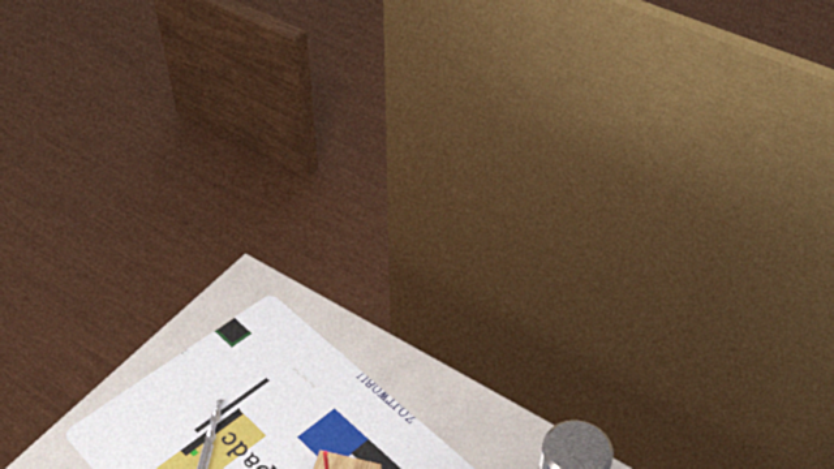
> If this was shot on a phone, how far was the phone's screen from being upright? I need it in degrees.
46 deg
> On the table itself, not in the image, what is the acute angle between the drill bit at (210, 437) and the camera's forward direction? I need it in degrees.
5 deg
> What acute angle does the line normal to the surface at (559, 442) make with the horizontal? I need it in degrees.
90 deg
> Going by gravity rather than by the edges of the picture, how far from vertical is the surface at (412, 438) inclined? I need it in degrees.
90 deg
